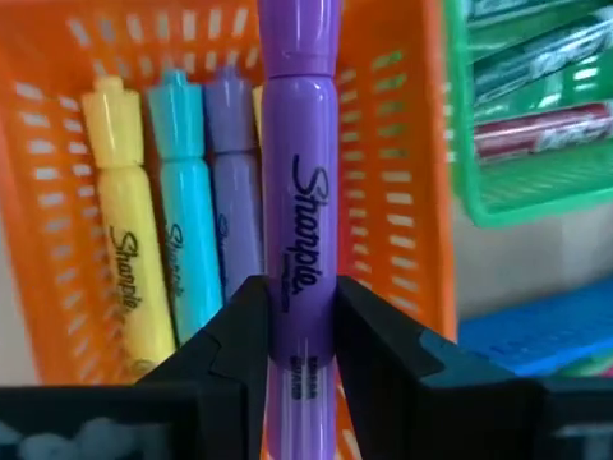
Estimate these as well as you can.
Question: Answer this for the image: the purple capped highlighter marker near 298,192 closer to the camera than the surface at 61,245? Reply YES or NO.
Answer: YES

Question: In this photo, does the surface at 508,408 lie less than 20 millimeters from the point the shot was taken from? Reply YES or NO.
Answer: NO

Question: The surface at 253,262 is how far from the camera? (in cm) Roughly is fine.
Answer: approximately 14 centimeters

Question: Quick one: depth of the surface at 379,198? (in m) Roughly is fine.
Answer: approximately 0.14 meters

